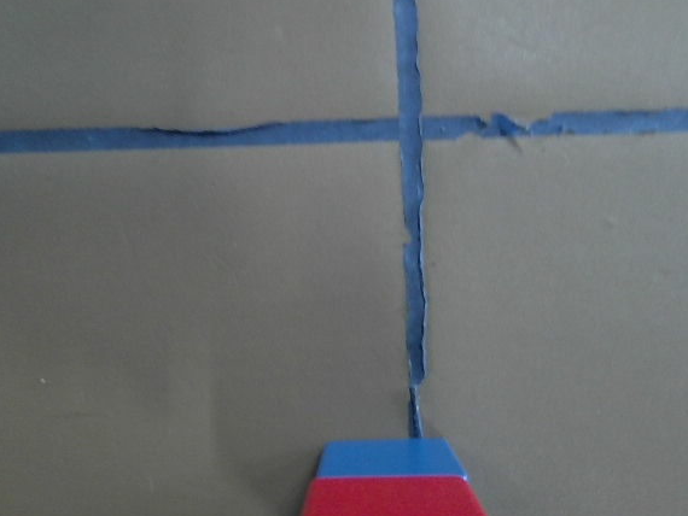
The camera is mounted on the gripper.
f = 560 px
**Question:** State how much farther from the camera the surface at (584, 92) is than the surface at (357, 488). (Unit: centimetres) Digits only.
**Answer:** 6.7

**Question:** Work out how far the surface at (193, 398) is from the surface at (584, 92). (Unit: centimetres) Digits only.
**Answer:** 20.5

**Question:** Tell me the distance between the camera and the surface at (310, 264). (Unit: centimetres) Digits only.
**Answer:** 23.2

